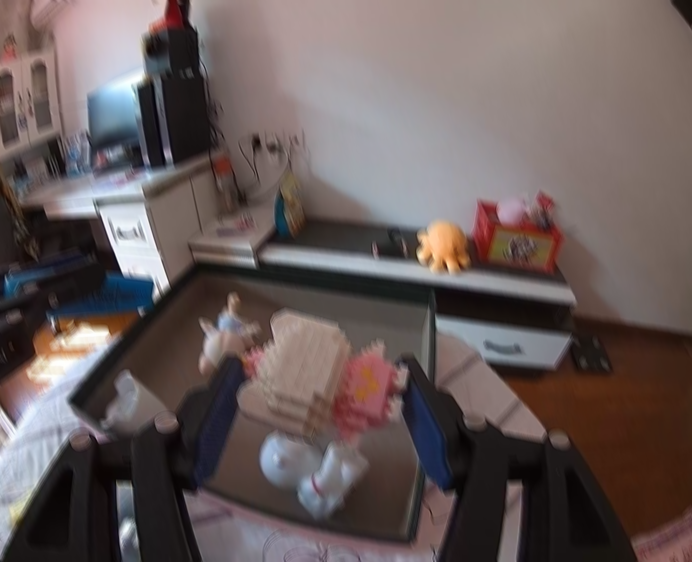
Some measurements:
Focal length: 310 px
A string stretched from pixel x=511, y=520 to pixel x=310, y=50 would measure 1367 mm.
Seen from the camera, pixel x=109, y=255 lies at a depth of 1816 mm.
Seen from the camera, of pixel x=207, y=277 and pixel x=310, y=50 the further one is pixel x=310, y=50.
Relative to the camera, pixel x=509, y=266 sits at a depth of 1058 mm.
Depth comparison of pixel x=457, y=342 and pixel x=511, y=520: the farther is pixel x=457, y=342.
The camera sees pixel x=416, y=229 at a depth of 1278 mm.
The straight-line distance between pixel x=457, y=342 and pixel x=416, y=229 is 1007 mm.
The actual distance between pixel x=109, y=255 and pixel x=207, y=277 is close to 2147 mm.
